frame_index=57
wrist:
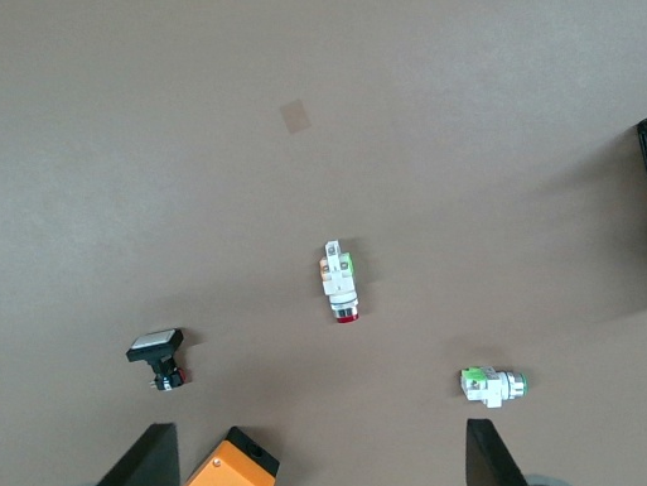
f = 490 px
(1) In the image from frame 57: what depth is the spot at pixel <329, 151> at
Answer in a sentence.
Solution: The distance between the lens and the spot at pixel <329, 151> is 50.3 centimeters.
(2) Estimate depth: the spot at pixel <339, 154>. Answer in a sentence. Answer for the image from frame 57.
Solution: The range from the camera to the spot at pixel <339, 154> is 50.3 centimeters.
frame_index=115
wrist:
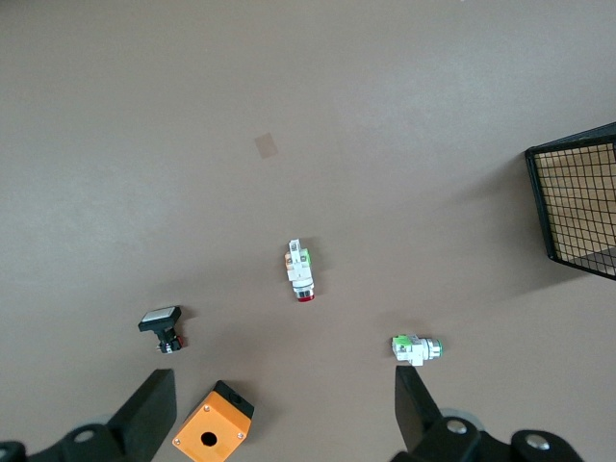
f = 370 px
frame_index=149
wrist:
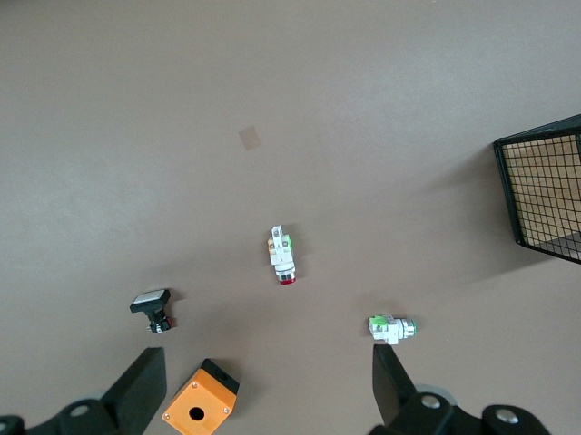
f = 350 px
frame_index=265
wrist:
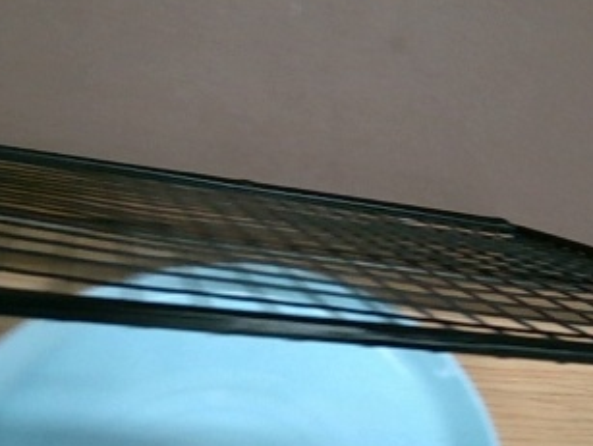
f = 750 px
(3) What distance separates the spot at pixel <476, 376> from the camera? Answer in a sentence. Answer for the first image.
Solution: The camera sees the spot at pixel <476, 376> at a depth of 50.0 centimeters.
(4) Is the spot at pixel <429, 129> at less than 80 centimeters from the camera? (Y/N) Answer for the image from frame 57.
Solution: Y.
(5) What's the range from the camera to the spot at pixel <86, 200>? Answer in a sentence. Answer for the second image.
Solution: In camera coordinates, the spot at pixel <86, 200> has a depth of 51.8 centimeters.
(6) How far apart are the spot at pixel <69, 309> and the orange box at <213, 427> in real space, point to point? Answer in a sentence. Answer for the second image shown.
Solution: Measured point to point, the spot at pixel <69, 309> and the orange box at <213, 427> are 27.1 centimeters apart.
